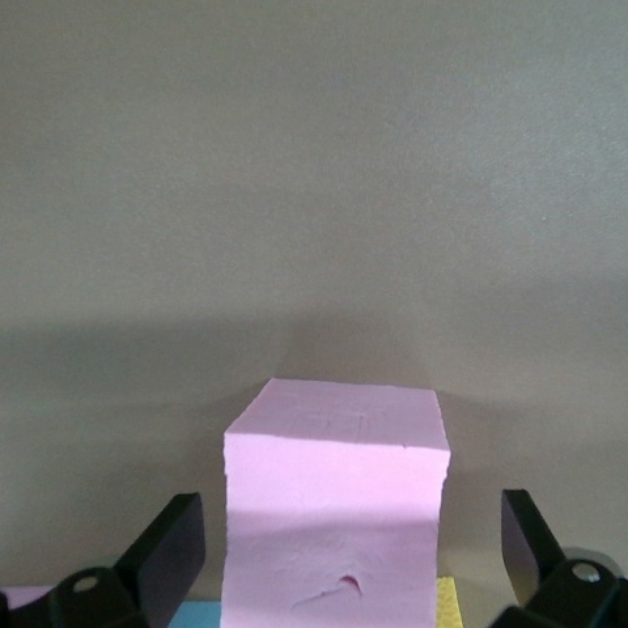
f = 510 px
1. In 3D, how far are the fingertips from the pink block at (x=336, y=517), in centimetres?
2.9 centimeters
